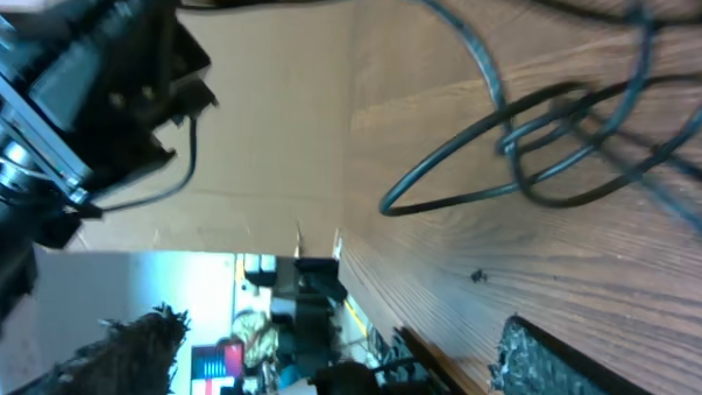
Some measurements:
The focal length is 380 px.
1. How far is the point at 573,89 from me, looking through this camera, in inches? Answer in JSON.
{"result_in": 12.7}
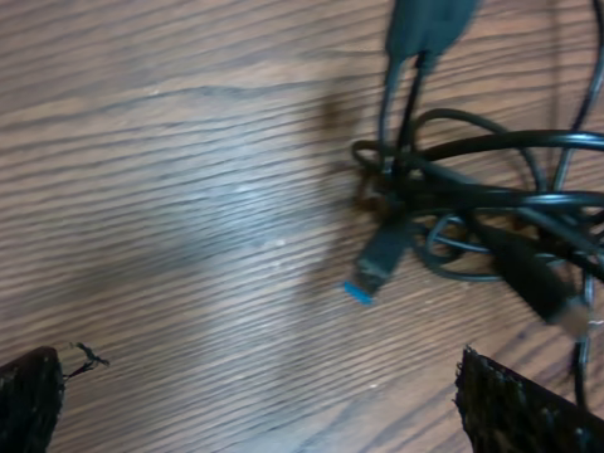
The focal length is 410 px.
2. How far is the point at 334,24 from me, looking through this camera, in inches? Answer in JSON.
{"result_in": 8.2}
